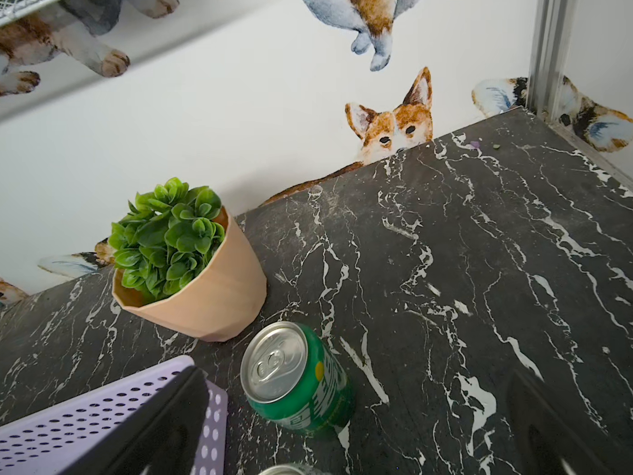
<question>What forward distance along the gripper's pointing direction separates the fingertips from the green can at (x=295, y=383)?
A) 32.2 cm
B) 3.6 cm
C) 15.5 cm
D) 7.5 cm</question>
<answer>D</answer>
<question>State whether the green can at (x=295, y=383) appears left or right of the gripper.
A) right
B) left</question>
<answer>B</answer>
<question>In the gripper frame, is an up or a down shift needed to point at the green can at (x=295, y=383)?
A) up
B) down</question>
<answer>B</answer>
